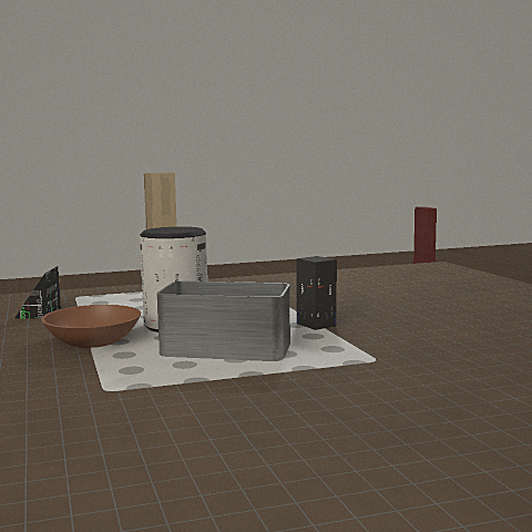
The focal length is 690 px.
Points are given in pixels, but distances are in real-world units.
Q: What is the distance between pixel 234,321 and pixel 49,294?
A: approx. 0.297 m
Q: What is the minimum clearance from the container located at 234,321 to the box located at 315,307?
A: approx. 0.055 m
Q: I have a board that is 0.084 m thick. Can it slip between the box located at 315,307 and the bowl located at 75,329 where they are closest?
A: yes
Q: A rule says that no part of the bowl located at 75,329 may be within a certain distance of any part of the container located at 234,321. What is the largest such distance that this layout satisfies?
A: approx. 0.032 m
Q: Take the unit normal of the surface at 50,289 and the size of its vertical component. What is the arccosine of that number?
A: approx. 90 deg
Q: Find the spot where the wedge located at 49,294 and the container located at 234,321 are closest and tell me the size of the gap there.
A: approx. 0.193 m
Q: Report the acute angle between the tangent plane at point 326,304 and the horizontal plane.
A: approx. 90 deg
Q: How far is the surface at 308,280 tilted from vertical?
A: approx. 0 deg
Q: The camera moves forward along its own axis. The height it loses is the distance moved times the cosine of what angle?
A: approx. 80 deg
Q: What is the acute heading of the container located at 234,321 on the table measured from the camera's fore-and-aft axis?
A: approx. 81 deg
